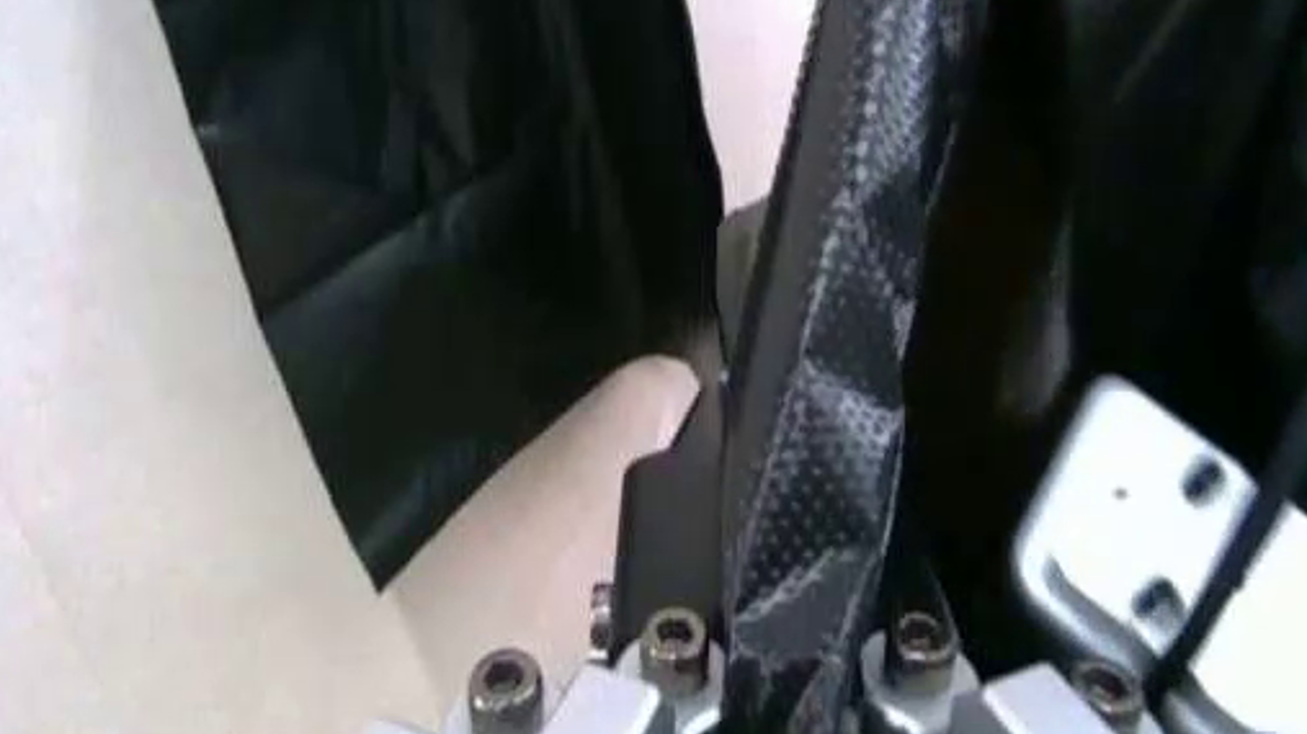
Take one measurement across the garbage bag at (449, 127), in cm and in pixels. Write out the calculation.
Physical size ≈ 20.3 cm
Endpoints: (223, 204), (690, 47)
Size in the image = √((690 − 223)² + (204 − 47)²) = 493 px
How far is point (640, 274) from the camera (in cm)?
48.8
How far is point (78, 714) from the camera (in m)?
0.441
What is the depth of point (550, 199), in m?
0.457
